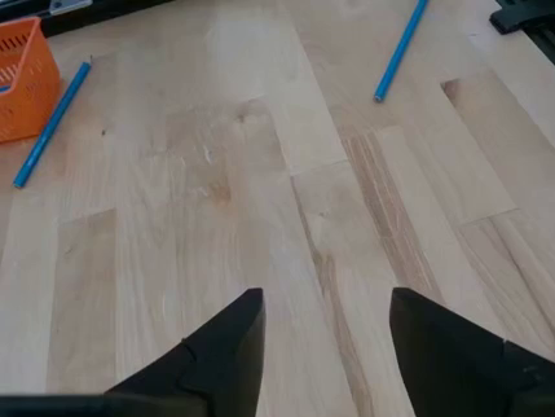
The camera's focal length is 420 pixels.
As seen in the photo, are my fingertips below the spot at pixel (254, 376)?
No.

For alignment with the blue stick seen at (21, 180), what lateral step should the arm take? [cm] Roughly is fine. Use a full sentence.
The lateral shift required before the jaws line up with the blue stick seen at (21, 180) is 25 cm to the left.

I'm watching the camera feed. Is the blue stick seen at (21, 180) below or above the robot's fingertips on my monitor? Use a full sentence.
The blue stick seen at (21, 180) appears above the robot's fingertips in the picture.

